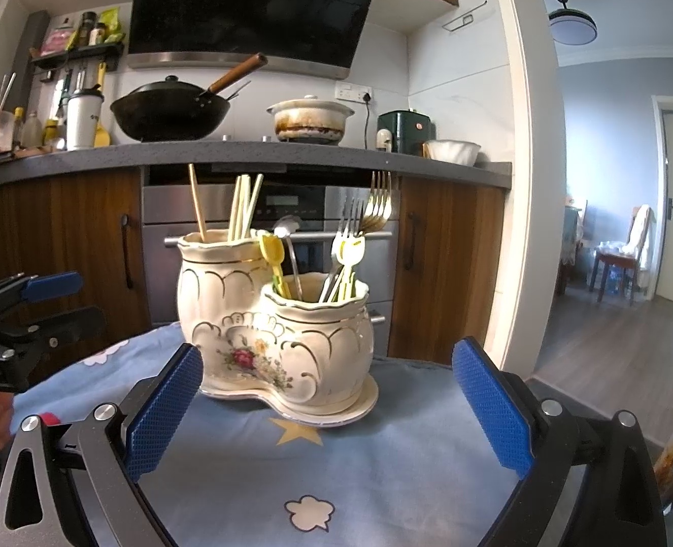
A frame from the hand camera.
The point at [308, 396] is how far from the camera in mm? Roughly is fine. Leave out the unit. 222
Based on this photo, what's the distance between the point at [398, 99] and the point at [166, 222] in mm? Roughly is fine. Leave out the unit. 1201
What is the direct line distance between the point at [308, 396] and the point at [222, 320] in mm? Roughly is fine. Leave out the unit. 87
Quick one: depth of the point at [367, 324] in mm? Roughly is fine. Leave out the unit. 241
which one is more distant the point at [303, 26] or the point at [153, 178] point at [303, 26]
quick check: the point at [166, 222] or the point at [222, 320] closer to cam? point at [222, 320]
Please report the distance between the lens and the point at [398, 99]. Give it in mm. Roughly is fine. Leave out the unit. 1286
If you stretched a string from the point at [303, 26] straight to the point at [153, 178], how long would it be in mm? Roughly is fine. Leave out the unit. 851
